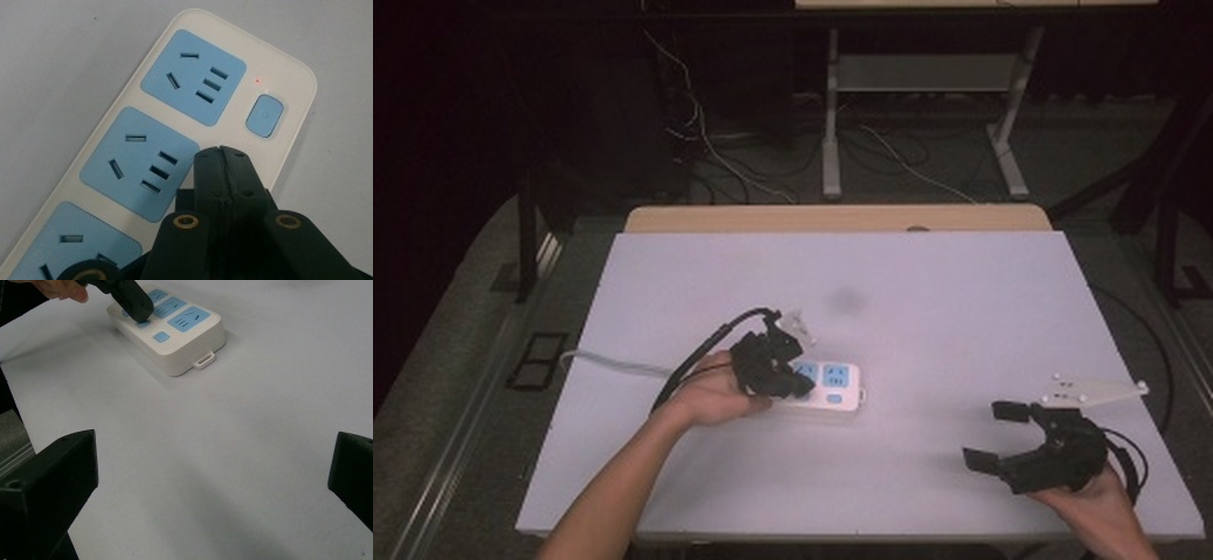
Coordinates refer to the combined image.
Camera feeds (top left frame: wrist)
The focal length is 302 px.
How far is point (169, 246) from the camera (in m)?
0.062
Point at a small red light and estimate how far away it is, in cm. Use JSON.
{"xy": [258, 81], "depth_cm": 12.4}
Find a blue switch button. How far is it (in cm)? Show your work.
Location: (265, 116)
Edges: (252, 110), (278, 122)
Span in the image = √((278 − 252)² + (122 − 110)²) = 29 px
True span ≈ 1.1 cm
Depth = focal length × true span ÷ span in the image = 302 × 1.1 ÷ 29 = 11.5 cm
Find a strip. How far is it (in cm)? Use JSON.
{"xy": [126, 112], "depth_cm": 11.6}
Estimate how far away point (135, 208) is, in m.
0.107
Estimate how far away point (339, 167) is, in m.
0.148
